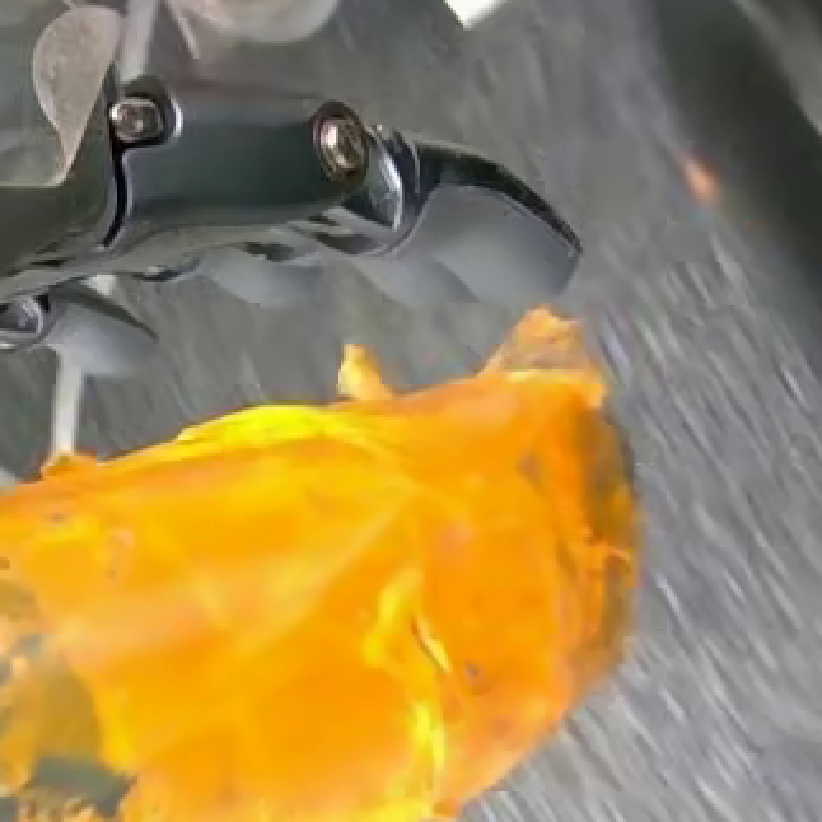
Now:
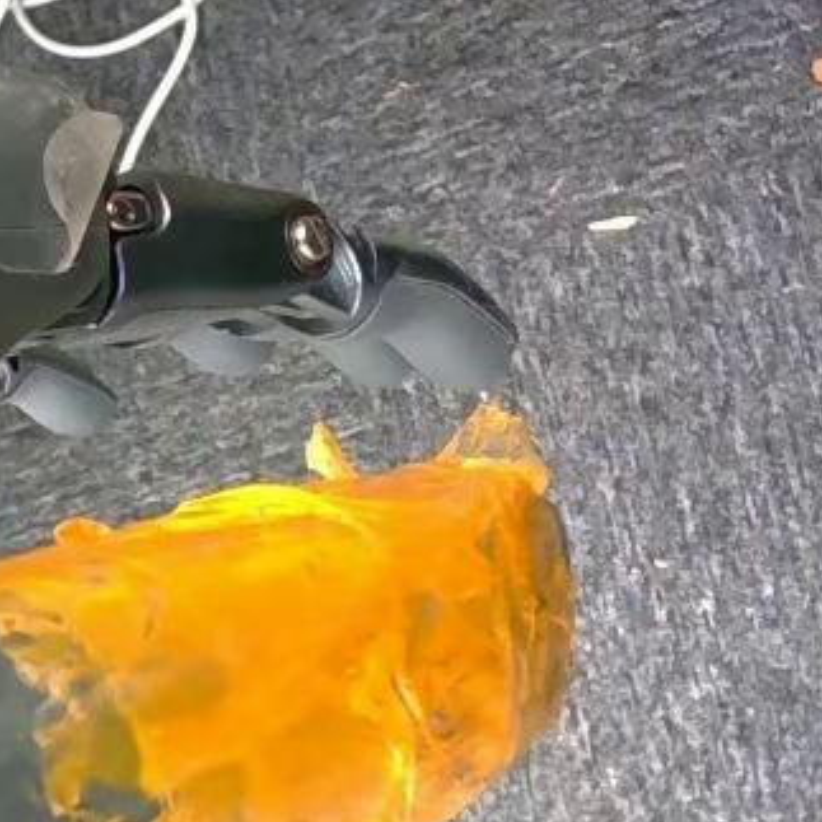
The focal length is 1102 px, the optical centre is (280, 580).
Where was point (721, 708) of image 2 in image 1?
[757, 786]
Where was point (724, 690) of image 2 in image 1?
[755, 768]
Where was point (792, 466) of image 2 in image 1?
[767, 540]
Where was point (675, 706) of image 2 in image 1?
[712, 793]
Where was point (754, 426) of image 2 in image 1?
[721, 509]
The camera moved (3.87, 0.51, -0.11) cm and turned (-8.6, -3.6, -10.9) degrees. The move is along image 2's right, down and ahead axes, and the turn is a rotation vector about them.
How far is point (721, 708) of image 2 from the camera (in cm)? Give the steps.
In image 1: (757, 786)
Lens distortion: small
With the camera's turn undone = (757, 786) rotated by (8.6, 3.6, 10.9) degrees = (796, 716)
Shift in x = 796 - 721 = 75 px
Pixels from centre = 796 - 280 = 516 px
Depth = (focal length * move right - pixels from centre * move ahead) / shift = (1102 * 3.87 - 516 * (-0.11)) / 75 = (4264.74 - (-56.76)) / 75 = 4321.5 / 75 = 57.6 cm
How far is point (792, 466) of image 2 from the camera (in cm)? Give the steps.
In image 1: (767, 540)
Lens distortion: small
With the camera's turn undone = (767, 540) rotated by (8.6, 3.6, 10.9) degrees = (872, 474)
Shift in x = 872 - 792 = 80 px
Pixels from centre = 872 - 280 = 592 px
Depth = (focal length * move right - pixels from centre * move ahead) / shift = (1102 * 3.87 - 592 * (-0.11)) / 80 = (4264.74 - (-65.12)) / 80 = 4329.86 / 80 = 54.1 cm
